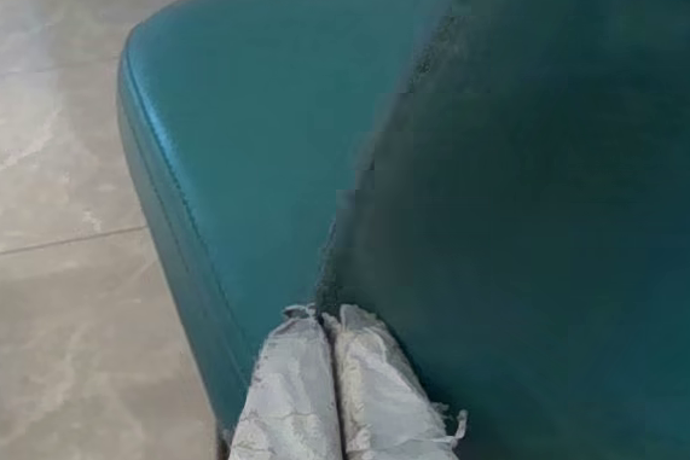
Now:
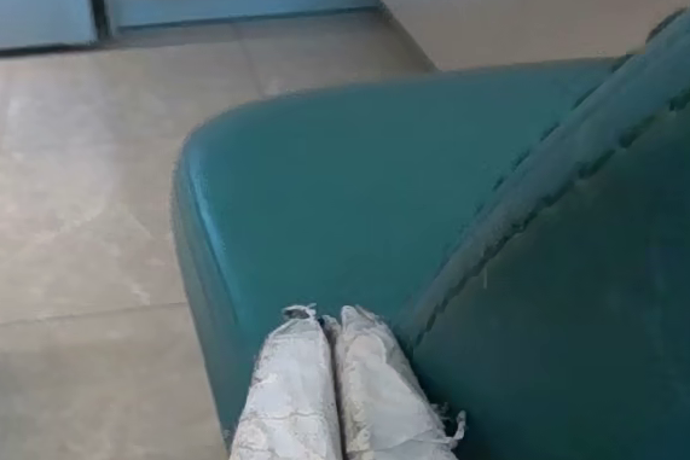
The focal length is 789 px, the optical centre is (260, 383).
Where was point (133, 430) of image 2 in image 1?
[95, 357]
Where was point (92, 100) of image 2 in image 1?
[28, 26]
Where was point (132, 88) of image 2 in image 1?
[68, 11]
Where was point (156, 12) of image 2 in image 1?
out of view
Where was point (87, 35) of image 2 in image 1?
out of view
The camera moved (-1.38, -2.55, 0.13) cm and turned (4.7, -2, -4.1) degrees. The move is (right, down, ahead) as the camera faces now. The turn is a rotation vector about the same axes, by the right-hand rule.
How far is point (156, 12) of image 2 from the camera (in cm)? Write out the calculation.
Match in image 1: out of view, so can't triangulate
Depth by eye ~ 206.8 cm
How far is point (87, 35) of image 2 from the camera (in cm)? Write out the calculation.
Match in image 1: out of view, so can't triangulate
Depth by eye ~ 199.0 cm
